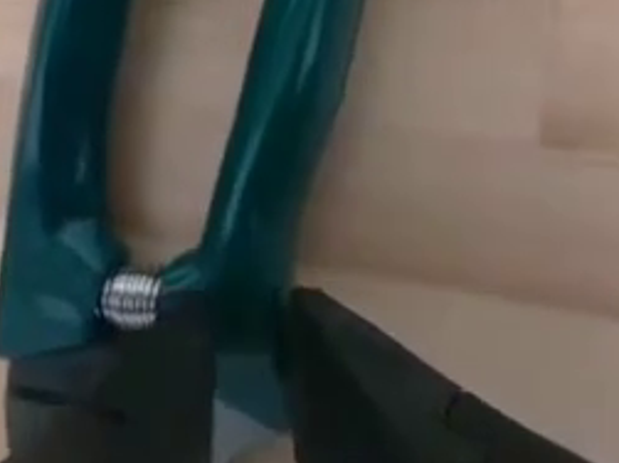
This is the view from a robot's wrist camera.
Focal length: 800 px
Measured from the camera, the pruning shears at pixel [299, 60] is 10.4 centimetres away.
In camera coordinates, the spot at pixel [583, 185] has a depth of 11.4 centimetres.
The spot at pixel [205, 13] appears at a camera distance of 12.2 centimetres.
